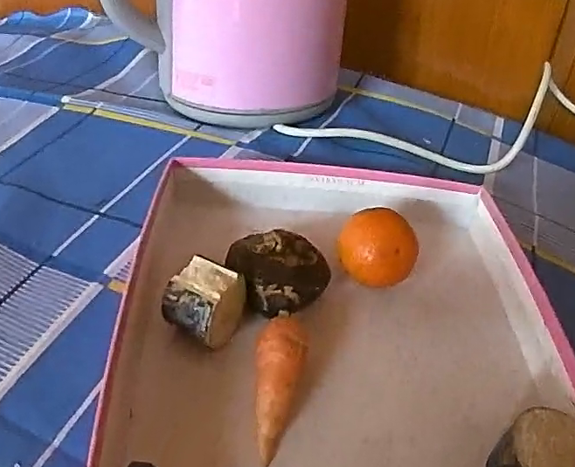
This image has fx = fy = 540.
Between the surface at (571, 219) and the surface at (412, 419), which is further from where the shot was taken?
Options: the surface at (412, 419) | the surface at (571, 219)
the surface at (571, 219)
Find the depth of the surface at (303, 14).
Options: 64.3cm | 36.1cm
36.1cm
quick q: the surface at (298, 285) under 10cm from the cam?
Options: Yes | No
No
